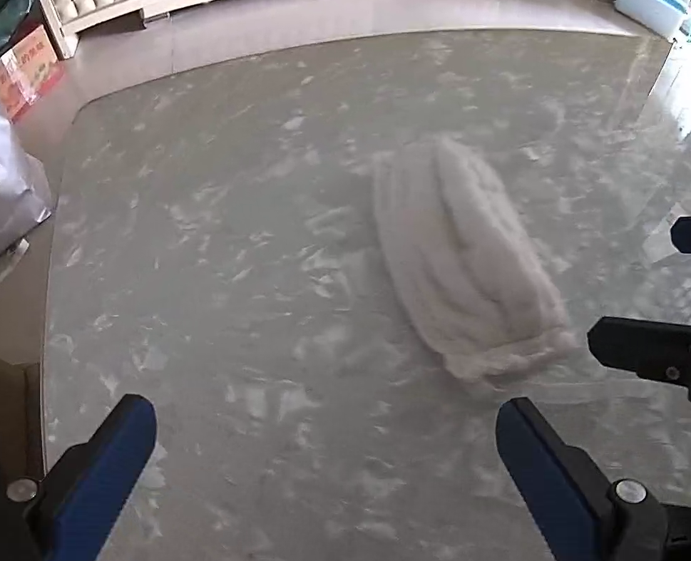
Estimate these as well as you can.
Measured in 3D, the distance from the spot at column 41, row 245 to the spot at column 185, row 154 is 74.1 centimeters.
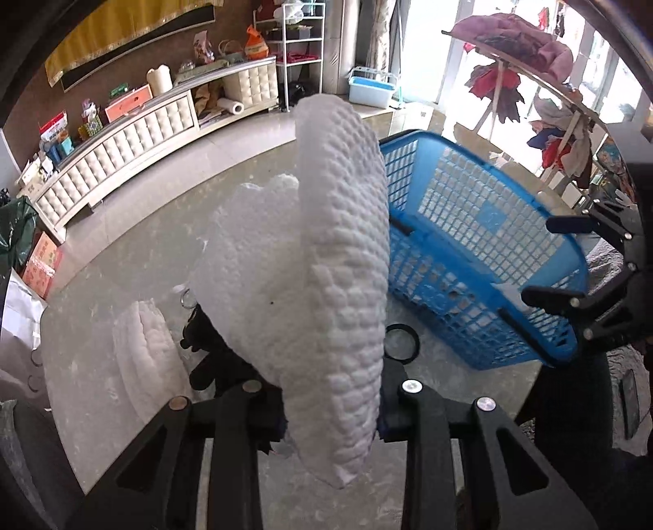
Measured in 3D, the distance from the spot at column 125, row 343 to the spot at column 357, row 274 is 30.9 centimeters.
